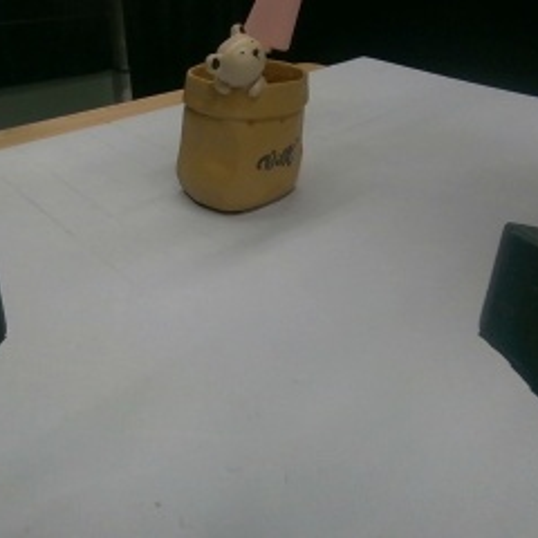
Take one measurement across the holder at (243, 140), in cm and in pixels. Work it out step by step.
Physical size: about 7.4 cm
Opposite edges: (182, 130), (301, 141)
Size in pixels = sqrt((301 - 182)^2 + (141 - 130)^2) = 120 px
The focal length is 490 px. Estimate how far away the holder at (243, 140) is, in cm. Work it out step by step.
Depth = focal length * physical size / size in pixels = 490 * 7.4 / 120 = 30.2 cm
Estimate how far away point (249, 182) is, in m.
0.29
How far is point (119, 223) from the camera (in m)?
0.29
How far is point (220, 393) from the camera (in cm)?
18.9
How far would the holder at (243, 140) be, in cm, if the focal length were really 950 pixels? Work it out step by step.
Depth = focal length * physical size / size in pixels = 950 * 7.4 / 120 = 58.6 cm
